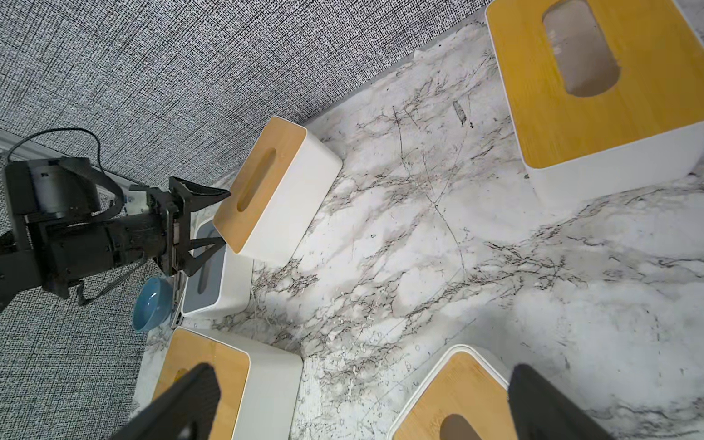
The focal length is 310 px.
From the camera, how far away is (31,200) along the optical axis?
304 mm

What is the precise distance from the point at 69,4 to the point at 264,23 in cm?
29.2

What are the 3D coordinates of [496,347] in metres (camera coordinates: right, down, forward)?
(0.150, 0.122, 0.310)

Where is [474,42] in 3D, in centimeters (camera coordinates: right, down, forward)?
(18.6, -25.0, 44.5)

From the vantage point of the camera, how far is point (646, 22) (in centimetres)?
23.1

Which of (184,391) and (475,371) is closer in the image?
(184,391)

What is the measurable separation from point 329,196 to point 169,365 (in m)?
0.353

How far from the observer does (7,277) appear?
0.287 meters

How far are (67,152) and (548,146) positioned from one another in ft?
3.242

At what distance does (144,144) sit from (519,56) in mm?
794

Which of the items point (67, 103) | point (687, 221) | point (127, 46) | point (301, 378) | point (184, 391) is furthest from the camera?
point (67, 103)

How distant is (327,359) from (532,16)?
0.452m

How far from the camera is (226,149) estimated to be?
2.476 ft

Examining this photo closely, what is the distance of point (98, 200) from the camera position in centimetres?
34.0

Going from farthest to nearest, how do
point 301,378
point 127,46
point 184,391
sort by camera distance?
point 127,46, point 301,378, point 184,391

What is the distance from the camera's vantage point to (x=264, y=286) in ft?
1.854

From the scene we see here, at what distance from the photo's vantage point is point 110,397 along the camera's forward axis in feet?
2.431

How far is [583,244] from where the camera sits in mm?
291

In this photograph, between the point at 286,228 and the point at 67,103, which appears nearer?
the point at 286,228

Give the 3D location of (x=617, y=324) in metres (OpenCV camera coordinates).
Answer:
(0.233, 0.085, 0.258)

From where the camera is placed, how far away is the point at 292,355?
17.81 inches

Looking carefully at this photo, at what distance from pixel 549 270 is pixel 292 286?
37.5 cm

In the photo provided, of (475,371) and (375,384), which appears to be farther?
(375,384)
